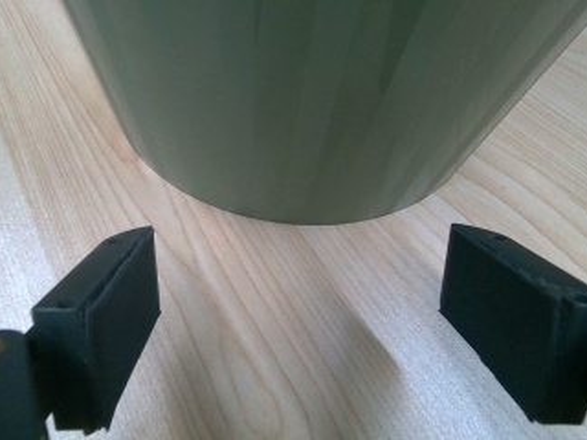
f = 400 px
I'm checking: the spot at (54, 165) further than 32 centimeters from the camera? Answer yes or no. No.
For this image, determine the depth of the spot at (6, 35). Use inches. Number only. 7.0
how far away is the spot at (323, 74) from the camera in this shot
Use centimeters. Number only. 8.5
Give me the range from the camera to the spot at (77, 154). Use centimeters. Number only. 14.6
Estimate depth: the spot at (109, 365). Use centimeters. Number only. 6.5
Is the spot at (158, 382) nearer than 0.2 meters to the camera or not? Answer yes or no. Yes.
